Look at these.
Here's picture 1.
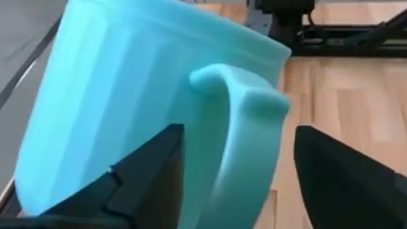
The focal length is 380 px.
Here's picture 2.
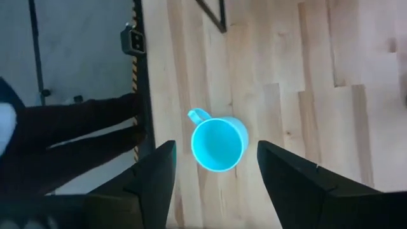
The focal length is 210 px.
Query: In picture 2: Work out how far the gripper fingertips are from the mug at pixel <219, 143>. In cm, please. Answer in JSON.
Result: {"result_cm": 30.6}
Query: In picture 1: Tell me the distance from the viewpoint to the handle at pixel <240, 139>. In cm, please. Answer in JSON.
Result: {"result_cm": 9.0}
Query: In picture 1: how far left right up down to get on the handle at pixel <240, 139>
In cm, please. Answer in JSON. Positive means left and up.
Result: {"left_cm": 0.2, "up_cm": 1.0}
